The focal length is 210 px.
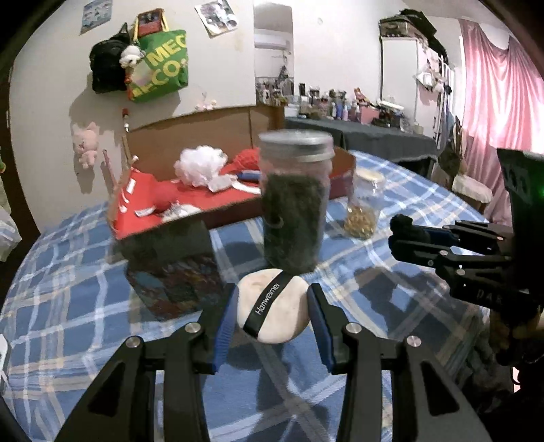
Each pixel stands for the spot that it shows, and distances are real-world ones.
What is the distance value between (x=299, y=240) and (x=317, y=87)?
1.279 meters

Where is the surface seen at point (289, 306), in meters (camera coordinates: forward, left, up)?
(0.119, -0.010, -0.042)

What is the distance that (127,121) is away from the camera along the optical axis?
82.6cm

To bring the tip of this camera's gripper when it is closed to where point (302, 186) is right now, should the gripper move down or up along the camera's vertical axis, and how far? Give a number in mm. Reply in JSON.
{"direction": "up", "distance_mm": 70}

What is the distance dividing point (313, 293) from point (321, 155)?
9.1 centimetres

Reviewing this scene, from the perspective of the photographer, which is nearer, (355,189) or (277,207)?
(277,207)

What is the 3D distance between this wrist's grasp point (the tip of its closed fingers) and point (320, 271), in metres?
0.080

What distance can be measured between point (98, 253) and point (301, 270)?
277 mm

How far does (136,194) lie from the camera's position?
0.296 meters

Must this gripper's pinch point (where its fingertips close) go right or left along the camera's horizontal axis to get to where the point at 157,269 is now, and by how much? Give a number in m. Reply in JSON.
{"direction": "left", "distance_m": 0.076}

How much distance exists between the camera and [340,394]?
0.106 metres

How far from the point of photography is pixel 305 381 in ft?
0.383

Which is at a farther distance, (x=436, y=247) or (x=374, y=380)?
(x=436, y=247)

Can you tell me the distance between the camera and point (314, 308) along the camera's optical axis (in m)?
0.100

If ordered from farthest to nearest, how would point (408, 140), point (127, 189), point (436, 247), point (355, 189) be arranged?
1. point (408, 140)
2. point (127, 189)
3. point (355, 189)
4. point (436, 247)

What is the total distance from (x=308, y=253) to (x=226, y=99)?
4.137 feet

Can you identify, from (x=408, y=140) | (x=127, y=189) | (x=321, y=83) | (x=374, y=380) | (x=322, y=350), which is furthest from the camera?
(x=321, y=83)

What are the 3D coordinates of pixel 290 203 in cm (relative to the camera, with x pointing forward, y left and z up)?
(15.1, -1.3, 2.3)

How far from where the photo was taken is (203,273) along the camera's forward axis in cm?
13.9

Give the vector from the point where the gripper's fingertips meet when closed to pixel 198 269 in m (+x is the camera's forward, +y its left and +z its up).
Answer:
(0.006, 0.051, 0.011)

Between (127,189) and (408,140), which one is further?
(408,140)

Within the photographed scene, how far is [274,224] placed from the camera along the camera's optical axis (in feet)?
0.546

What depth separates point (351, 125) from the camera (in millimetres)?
1000

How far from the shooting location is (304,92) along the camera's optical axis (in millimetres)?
1215

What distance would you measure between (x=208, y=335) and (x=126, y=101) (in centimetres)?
131.0

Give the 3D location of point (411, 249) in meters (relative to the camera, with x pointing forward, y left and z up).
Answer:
(0.143, -0.113, -0.011)

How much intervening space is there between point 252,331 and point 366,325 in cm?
10.1
